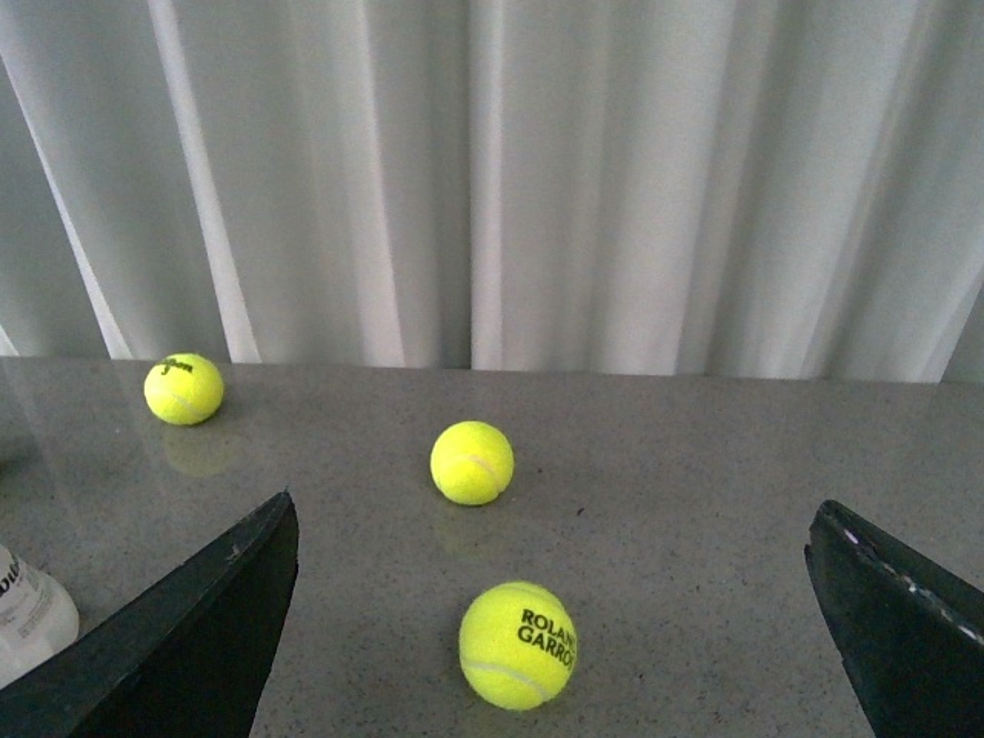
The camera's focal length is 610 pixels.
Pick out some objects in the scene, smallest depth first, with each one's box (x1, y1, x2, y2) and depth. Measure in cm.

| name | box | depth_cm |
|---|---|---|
| yellow tennis ball | [460, 581, 578, 710] | 32.4 |
| white cylindrical container | [0, 546, 78, 689] | 35.8 |
| yellow tennis ball | [430, 421, 514, 506] | 47.1 |
| yellow tennis ball | [145, 354, 224, 426] | 56.6 |

